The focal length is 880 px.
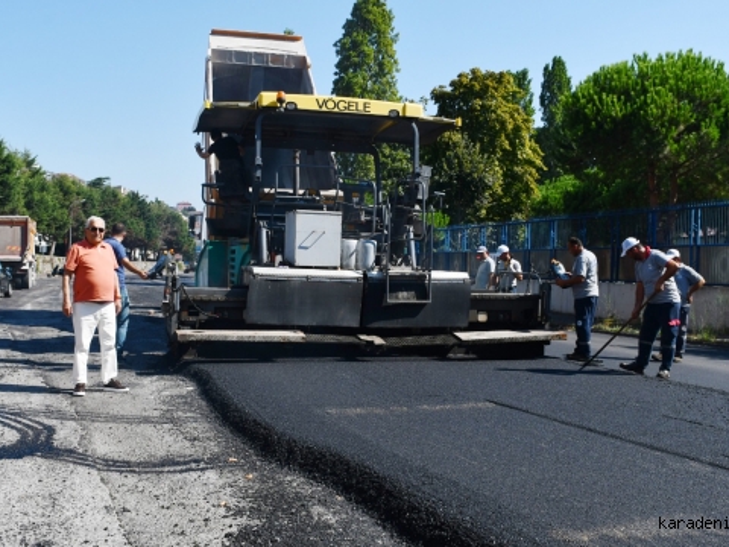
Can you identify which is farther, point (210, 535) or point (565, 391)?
point (565, 391)

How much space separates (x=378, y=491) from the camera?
14.9 ft

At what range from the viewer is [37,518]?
430 centimetres

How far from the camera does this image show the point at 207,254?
11148mm

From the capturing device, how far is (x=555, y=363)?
9.84 metres

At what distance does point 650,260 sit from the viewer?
9232 mm

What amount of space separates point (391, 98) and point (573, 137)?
16.5m

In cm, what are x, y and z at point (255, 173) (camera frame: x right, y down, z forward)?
(-118, -108, 952)

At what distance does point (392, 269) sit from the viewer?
9.46 meters

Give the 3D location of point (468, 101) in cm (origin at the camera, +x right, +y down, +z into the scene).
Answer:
(401, -665, 3396)

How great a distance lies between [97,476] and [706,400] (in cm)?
501

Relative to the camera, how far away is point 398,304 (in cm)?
929

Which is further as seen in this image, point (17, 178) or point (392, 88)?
point (17, 178)

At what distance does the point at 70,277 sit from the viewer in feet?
26.1

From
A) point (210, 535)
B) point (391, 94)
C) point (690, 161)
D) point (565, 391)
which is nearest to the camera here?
point (210, 535)

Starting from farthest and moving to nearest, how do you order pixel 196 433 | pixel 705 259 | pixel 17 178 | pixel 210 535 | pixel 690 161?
pixel 17 178 > pixel 690 161 > pixel 705 259 > pixel 196 433 > pixel 210 535

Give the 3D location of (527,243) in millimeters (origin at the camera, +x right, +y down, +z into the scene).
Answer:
(4436, -805, 23946)

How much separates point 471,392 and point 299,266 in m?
2.53

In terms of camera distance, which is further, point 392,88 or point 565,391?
point 392,88

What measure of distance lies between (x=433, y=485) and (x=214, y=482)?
1.28 metres

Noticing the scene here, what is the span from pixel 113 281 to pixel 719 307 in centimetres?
1281

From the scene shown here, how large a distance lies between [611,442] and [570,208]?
108 ft

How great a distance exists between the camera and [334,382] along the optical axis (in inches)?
316
